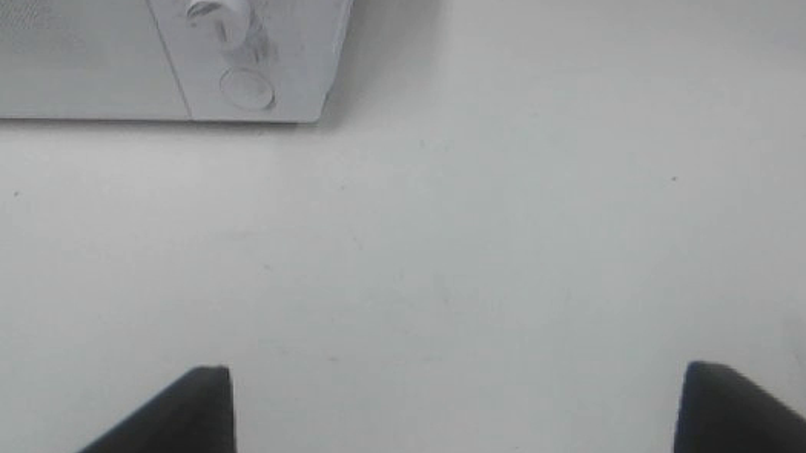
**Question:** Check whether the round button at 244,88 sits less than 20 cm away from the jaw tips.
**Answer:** No.

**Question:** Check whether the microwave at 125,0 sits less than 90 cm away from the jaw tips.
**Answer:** Yes.

